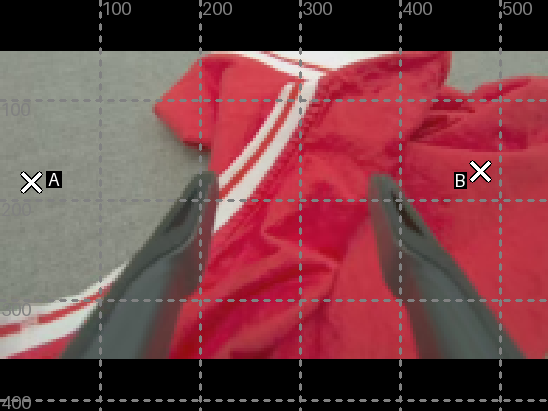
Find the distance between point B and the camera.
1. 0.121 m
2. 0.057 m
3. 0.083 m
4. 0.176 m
4.
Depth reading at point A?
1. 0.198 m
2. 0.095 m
1.
